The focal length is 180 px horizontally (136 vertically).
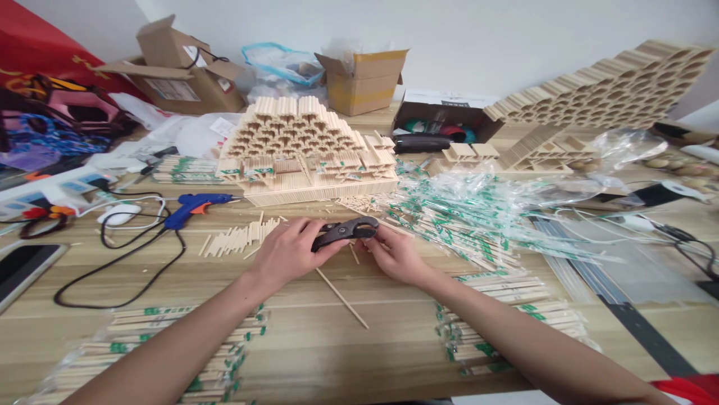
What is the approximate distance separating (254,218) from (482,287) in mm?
472

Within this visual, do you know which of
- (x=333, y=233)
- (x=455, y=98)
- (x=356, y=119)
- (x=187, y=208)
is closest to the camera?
(x=333, y=233)

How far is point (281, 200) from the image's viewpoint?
0.403 metres

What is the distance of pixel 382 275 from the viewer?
12.53 inches

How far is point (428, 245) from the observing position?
36.0 cm

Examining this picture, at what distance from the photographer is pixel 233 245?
0.345 metres

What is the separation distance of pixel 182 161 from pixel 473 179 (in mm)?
696

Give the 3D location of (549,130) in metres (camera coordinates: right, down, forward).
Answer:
(0.400, -0.190, 0.361)

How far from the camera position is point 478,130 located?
1.953ft

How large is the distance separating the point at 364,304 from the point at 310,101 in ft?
1.304

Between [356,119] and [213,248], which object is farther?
[356,119]

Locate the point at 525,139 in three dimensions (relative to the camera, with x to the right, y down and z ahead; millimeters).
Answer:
(395, -186, 405)

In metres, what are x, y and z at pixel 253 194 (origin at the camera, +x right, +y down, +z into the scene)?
(-0.201, -0.018, 0.367)

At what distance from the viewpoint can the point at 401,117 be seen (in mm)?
638

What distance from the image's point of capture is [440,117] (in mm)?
578

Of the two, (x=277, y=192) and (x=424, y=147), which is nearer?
(x=277, y=192)

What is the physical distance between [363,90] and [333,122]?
57.1cm

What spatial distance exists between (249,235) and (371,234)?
0.813 ft

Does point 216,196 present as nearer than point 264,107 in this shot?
No

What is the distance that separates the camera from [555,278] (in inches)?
13.31

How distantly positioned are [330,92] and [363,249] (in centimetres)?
83.2

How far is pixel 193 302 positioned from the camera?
28.5cm

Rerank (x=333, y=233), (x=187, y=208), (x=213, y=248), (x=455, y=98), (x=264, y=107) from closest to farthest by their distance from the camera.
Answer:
(x=264, y=107) < (x=333, y=233) < (x=213, y=248) < (x=187, y=208) < (x=455, y=98)
